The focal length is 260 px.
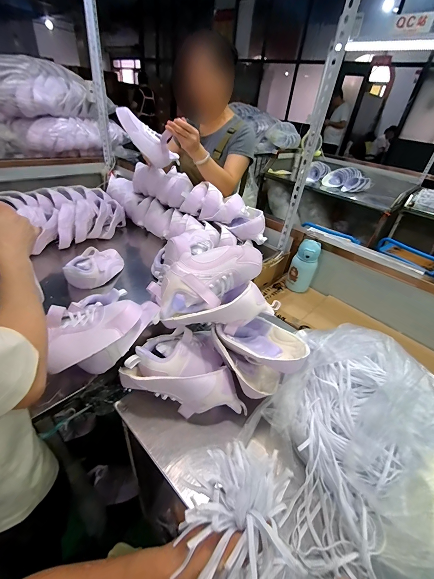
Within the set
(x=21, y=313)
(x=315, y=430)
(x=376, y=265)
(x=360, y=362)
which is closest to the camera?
(x=21, y=313)

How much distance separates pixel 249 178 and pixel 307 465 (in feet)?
8.878

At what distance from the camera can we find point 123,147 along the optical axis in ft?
5.700

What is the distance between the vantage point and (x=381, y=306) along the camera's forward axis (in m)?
0.785

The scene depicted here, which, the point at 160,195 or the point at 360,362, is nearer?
the point at 360,362

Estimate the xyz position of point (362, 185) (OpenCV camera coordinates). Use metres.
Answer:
(1.259, -0.900, 2.239)

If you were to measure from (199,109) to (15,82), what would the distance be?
0.867 m

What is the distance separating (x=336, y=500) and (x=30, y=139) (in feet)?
6.016

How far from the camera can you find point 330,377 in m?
0.481

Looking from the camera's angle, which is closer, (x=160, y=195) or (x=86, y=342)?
(x=86, y=342)

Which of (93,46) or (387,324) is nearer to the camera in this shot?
(387,324)

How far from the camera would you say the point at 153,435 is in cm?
48.9

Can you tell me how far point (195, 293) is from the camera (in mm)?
516

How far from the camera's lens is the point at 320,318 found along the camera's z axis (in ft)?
2.617

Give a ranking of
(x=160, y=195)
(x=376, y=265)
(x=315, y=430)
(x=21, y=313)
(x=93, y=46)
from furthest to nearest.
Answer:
(x=93, y=46), (x=160, y=195), (x=376, y=265), (x=315, y=430), (x=21, y=313)

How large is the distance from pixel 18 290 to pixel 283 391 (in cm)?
45.5

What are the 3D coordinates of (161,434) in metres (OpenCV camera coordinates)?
(-0.105, 0.275, 0.495)

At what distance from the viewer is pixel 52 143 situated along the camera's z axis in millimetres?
1353

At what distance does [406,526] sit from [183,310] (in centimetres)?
49.5

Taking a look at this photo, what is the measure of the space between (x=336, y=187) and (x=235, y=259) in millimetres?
2349

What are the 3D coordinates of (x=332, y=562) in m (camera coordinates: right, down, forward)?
(0.157, 0.372, 0.350)

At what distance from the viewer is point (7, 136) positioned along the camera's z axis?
1.335 metres

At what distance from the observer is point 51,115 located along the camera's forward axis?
134.4 cm
